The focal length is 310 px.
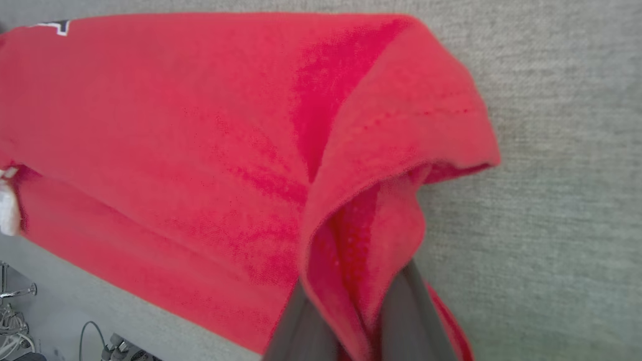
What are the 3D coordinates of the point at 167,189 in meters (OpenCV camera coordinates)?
(-0.076, 0.004, 0.157)

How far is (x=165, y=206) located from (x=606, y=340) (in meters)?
0.177

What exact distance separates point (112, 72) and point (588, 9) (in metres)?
0.203

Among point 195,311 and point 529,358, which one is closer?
point 529,358

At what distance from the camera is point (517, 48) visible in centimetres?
7.8

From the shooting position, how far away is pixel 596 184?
0.072 m

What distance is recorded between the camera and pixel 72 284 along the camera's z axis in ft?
0.810

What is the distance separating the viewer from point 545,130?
0.250 feet

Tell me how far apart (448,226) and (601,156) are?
0.144 ft

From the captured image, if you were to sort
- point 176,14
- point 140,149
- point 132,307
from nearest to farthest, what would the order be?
point 176,14
point 140,149
point 132,307

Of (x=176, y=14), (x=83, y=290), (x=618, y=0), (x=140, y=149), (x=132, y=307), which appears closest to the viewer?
(x=618, y=0)

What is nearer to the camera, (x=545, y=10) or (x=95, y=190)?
(x=545, y=10)

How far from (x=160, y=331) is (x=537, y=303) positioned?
0.202 m

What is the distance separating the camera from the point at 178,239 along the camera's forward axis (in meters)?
0.159

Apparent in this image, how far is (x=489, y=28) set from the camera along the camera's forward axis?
0.263 ft

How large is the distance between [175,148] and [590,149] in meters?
0.159

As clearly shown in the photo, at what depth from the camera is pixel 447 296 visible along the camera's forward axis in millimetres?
96

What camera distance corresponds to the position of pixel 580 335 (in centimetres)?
7.8

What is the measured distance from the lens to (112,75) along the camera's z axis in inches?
6.54

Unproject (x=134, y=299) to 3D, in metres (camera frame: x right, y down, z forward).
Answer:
(-0.117, 0.075, 0.202)

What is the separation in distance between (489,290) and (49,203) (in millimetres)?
275

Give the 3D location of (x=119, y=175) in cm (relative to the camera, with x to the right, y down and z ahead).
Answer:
(-10.8, -0.3, 17.2)

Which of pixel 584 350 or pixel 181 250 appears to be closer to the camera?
pixel 584 350
